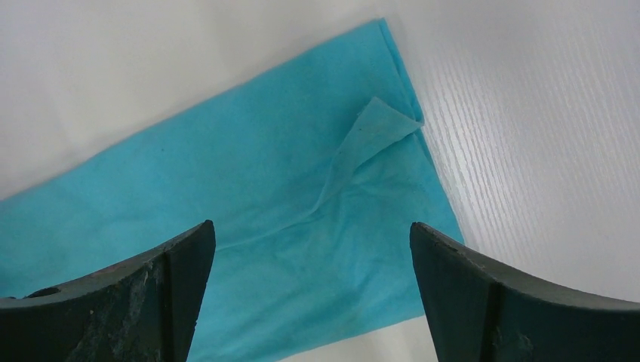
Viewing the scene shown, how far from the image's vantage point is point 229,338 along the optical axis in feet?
0.870

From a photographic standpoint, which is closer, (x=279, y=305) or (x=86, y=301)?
(x=86, y=301)

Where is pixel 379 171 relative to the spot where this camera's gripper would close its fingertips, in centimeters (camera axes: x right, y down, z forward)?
(4.3, -2.8, 6.8)

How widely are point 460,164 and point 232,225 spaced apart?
167 mm

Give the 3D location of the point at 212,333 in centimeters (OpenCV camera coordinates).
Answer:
(-8.9, 12.5, 26.8)

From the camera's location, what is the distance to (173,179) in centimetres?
25.0

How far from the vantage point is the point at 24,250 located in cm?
29.1

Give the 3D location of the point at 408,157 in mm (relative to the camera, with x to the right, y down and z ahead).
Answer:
(57, -16, 211)

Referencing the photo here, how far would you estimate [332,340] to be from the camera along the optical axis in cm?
24.9

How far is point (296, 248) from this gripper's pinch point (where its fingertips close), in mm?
96

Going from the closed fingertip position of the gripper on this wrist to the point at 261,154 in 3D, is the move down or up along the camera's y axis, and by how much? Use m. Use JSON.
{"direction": "up", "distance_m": 0.041}

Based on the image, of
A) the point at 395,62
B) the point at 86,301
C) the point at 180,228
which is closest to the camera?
the point at 86,301

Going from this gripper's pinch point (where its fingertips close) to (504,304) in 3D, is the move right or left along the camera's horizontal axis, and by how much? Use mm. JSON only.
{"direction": "right", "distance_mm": 47}

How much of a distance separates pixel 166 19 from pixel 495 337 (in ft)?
0.857

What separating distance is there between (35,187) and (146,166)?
0.370ft

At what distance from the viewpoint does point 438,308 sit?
0.376 feet

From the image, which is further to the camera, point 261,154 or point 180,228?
point 180,228

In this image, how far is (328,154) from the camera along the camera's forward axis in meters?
0.224

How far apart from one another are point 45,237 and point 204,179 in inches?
6.59

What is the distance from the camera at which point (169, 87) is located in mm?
236

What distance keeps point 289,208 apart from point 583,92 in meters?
0.197

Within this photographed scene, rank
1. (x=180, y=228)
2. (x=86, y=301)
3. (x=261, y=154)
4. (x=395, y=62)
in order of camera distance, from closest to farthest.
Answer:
(x=86, y=301) < (x=395, y=62) < (x=261, y=154) < (x=180, y=228)

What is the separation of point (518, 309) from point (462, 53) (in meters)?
0.172

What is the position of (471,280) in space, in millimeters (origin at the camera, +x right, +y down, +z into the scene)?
(42, 27, 90)

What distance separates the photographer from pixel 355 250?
231mm

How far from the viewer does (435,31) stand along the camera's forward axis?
19.8 centimetres

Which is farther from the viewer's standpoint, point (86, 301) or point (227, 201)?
point (227, 201)
